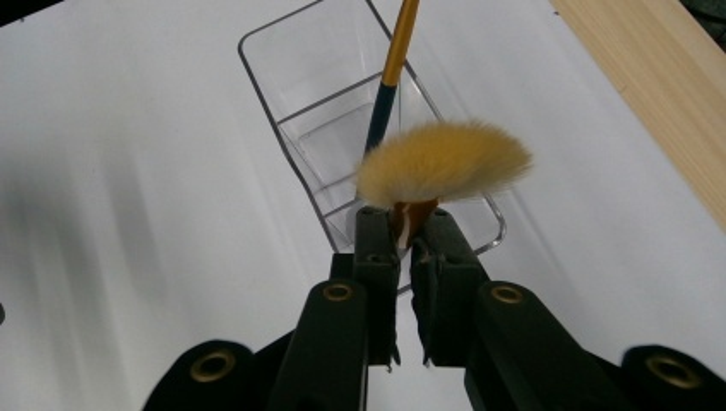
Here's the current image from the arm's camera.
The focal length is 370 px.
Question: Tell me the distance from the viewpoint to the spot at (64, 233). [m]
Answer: Around 0.259 metres.

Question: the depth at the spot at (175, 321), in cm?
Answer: Around 23.6 centimetres.

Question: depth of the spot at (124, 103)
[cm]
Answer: Around 28.0 centimetres.

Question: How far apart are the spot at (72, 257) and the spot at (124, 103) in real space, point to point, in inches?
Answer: Around 4.6 inches.

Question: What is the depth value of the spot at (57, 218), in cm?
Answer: Around 26.2 centimetres.

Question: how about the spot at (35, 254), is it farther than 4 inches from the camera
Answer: Yes.

